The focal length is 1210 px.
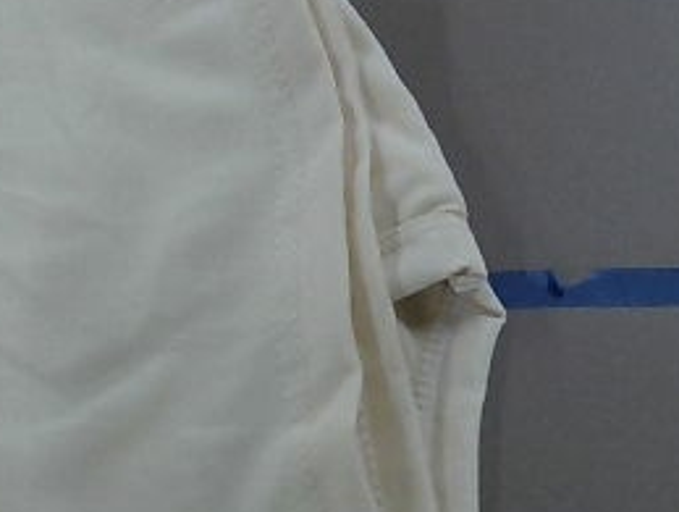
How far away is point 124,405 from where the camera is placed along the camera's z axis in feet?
0.950

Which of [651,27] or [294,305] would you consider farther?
[651,27]

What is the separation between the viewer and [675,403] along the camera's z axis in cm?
26.5

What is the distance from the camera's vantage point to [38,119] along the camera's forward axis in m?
0.337

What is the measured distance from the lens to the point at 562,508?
0.261 meters

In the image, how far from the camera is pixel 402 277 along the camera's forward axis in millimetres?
288

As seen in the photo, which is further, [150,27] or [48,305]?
[150,27]

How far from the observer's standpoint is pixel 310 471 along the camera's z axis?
270 millimetres

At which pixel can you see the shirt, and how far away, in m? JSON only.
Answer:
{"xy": [11, 479], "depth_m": 0.284}

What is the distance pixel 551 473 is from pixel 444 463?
0.079 feet

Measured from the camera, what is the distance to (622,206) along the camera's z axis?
29.1cm

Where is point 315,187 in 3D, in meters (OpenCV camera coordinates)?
(-0.005, -0.017, 0.302)

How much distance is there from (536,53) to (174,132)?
0.317 ft

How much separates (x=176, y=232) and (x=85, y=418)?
0.052 meters

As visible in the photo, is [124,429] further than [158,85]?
No

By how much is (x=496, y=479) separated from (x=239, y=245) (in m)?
0.087

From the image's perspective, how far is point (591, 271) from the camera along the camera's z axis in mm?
285

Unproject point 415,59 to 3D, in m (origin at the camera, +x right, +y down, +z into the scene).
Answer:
(0.020, -0.052, 0.325)
